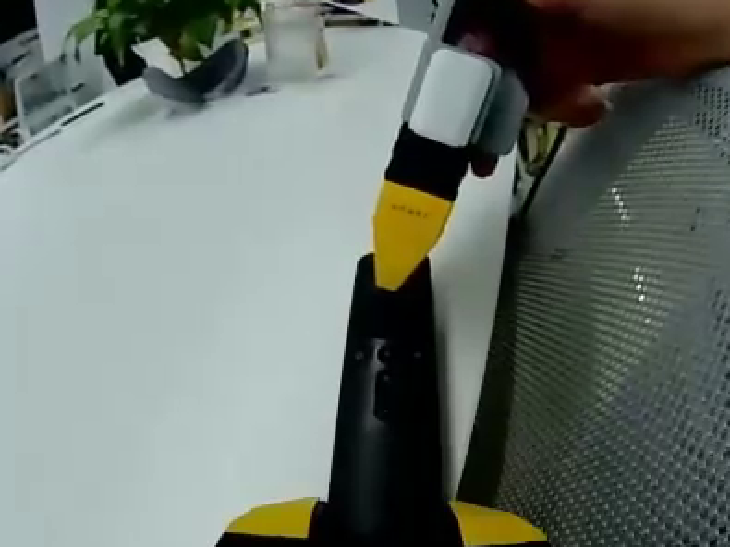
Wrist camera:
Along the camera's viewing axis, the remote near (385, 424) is 12.8cm out.
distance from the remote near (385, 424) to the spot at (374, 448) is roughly 1.0cm
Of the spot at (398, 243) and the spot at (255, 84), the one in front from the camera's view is the spot at (398, 243).
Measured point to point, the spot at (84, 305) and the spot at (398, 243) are 21.0cm apart.
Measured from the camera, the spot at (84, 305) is 21.0cm away.
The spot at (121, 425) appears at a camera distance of 14.7cm.
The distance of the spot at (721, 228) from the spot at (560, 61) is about 8.8cm.
